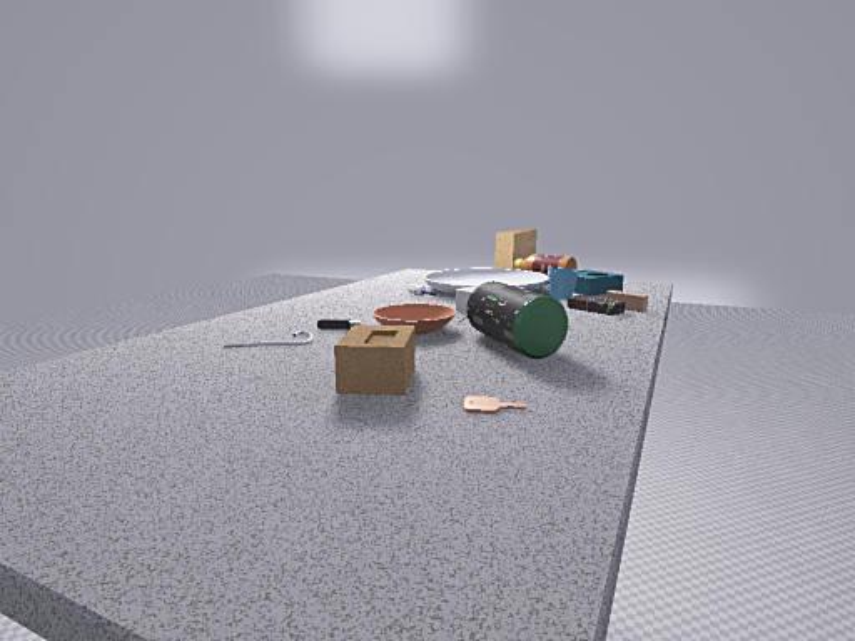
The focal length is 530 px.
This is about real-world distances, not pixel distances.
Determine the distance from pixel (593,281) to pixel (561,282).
7.5 centimetres
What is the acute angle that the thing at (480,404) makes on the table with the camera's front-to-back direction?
82°
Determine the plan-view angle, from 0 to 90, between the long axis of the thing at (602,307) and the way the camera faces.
41°
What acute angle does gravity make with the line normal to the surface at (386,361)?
90°
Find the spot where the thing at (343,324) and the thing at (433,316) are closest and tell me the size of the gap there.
2.3 centimetres
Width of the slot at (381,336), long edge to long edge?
2.4 centimetres
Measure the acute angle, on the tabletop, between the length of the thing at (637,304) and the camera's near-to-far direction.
39°
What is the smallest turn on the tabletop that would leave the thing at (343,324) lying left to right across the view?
3°
